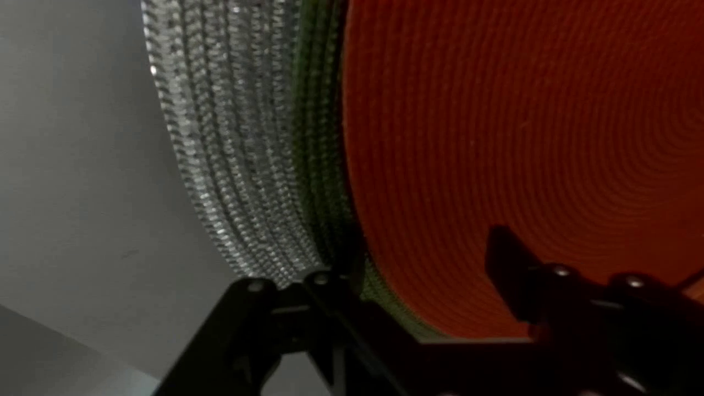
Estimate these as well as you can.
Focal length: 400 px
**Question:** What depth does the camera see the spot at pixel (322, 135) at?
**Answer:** 12.6 cm

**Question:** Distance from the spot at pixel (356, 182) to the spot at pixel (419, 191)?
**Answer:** 2.8 cm

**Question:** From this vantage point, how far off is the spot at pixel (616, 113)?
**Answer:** 18.1 cm

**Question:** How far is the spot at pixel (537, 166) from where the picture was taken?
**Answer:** 17.4 cm

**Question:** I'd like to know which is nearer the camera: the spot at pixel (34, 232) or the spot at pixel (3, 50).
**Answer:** the spot at pixel (3, 50)

